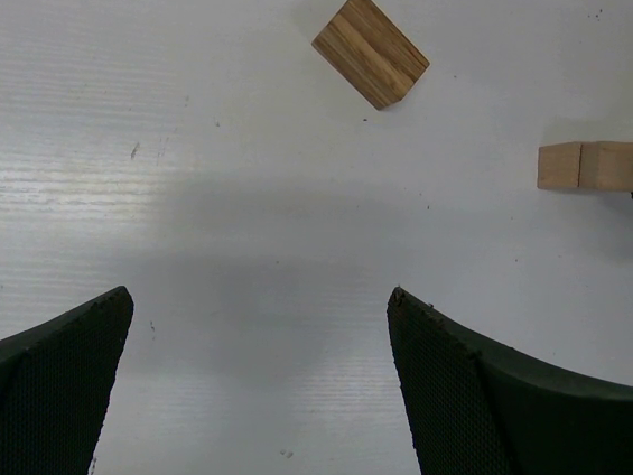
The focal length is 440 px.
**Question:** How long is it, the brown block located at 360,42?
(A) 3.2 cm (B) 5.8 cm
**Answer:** B

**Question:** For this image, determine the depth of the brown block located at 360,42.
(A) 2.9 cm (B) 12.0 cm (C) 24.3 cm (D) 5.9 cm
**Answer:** C

